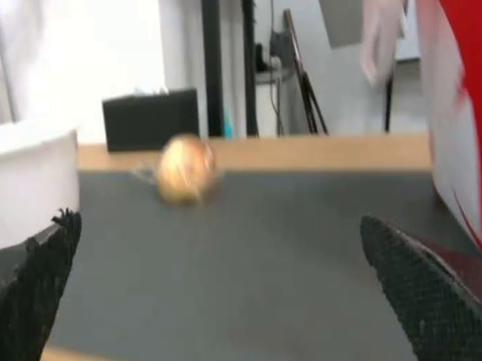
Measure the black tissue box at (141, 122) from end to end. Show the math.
Actual size ≈ 22.5 cm
Opposite edges: (105, 127), (198, 116)
Size in the image = sqrt((198 - 105)^2 + (127 - 116)^2) = 94 px
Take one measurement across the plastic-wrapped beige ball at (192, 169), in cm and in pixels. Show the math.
Actual size ≈ 8.3 cm
Opposite edges: (157, 169), (216, 169)
Size in the image = 216 - 157 = 59 px
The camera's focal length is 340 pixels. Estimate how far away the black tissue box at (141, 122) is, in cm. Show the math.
Depth = focal length * actual size / size in the image = 340 * 22.5 / 94 = 81.4 cm
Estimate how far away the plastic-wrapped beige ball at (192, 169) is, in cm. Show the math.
Depth = focal length * actual size / size in the image = 340 * 8.3 / 59 = 47.8 cm
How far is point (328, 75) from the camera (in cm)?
279.6
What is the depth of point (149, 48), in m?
0.871
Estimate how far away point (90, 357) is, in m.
0.252
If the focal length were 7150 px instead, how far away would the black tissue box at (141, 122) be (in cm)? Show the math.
Depth = focal length * actual size / size in the image = 7150 * 22.5 / 94 = 1711.4 cm
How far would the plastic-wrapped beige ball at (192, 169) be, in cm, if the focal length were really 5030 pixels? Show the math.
Depth = focal length * actual size / size in the image = 5030 * 8.3 / 59 = 707.6 cm
